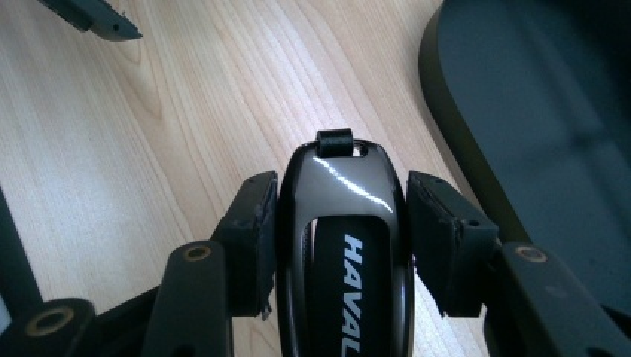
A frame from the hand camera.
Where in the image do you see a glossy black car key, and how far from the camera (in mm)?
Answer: [344, 246], 86 mm
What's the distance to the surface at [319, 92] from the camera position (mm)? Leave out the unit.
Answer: 217
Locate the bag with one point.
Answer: Not in the image.
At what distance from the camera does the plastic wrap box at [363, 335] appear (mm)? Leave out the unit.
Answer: No plastic wrap box in view.
